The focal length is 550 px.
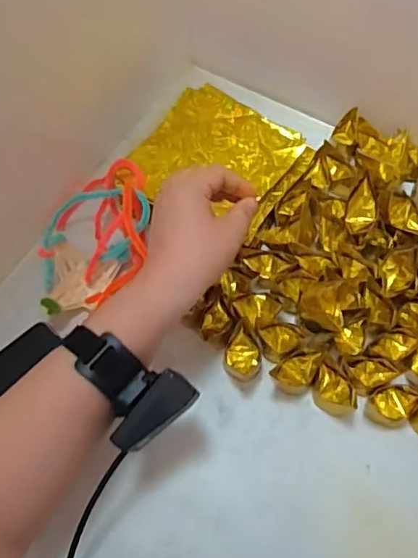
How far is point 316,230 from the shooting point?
568 millimetres

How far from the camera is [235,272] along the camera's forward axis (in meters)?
0.550

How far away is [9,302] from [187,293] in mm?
241

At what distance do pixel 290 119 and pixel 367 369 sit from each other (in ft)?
1.031

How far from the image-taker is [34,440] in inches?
14.94

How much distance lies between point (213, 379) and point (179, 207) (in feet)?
0.564

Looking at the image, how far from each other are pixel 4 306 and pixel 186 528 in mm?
290

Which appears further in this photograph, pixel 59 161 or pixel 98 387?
pixel 59 161

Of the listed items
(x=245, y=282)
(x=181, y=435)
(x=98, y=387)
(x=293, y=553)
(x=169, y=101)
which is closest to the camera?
(x=98, y=387)

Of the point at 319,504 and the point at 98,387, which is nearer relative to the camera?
the point at 98,387

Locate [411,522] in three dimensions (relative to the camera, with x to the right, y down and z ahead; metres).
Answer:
(0.178, 0.213, 0.456)

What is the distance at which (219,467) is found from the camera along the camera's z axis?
1.587 feet

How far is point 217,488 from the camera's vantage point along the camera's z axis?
1.563 ft

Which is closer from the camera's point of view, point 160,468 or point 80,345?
point 80,345

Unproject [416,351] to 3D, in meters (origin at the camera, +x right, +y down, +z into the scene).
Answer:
(0.196, 0.068, 0.504)

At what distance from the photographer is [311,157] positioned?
59.7cm

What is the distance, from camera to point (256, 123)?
0.606 metres

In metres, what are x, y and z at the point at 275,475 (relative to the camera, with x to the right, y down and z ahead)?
(0.060, 0.177, 0.482)

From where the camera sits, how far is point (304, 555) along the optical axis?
0.452 metres

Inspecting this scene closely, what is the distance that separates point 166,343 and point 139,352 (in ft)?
0.377

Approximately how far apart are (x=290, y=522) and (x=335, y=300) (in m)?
0.205

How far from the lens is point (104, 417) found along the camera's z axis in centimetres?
41.0

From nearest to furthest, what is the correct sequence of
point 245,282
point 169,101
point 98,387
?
point 98,387 → point 245,282 → point 169,101
